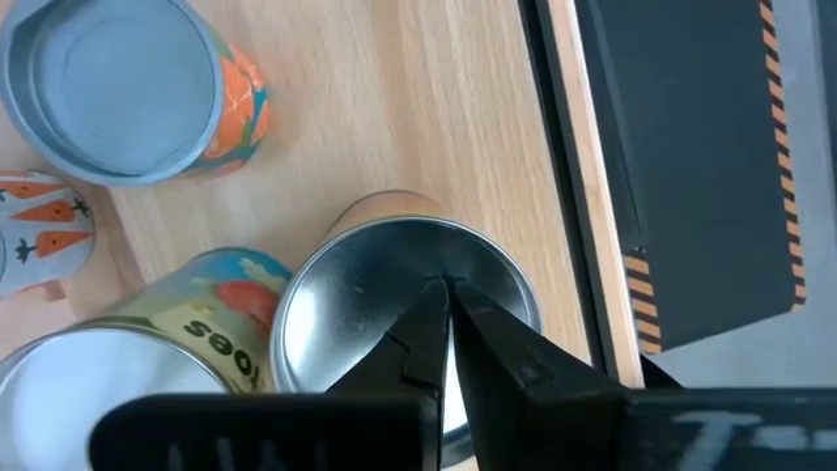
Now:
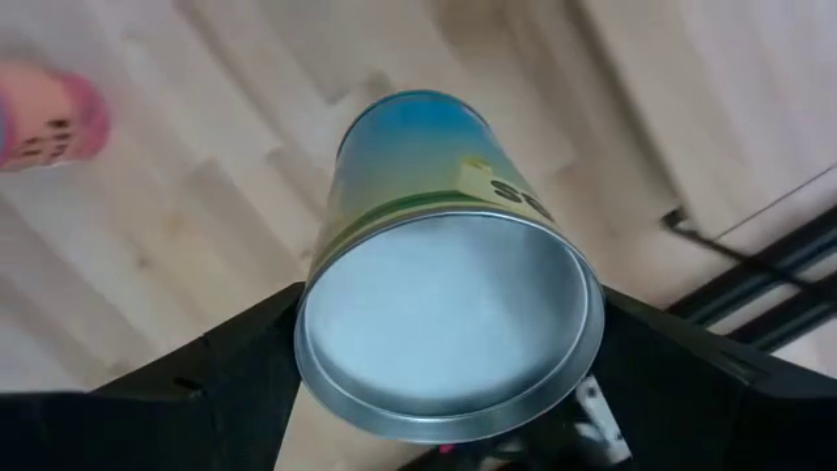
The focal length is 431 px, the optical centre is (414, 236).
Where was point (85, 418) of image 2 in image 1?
on the gripper
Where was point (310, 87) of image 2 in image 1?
out of view
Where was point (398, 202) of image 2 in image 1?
moved
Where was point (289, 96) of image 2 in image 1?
out of view
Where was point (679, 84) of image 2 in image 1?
out of view
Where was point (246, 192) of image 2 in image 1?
out of view
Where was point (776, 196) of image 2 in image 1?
out of view
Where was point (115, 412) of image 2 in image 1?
on the gripper
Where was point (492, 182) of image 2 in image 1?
moved
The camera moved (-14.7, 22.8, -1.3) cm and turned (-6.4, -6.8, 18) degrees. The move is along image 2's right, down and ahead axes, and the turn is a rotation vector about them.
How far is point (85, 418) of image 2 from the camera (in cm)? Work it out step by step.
In image 1: it moves with the camera, so can't triangulate
Estimated depth ≈ 4.1 cm
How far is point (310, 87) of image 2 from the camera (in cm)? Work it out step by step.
In image 1: out of view, so can't triangulate
Estimated depth ≈ 29.0 cm
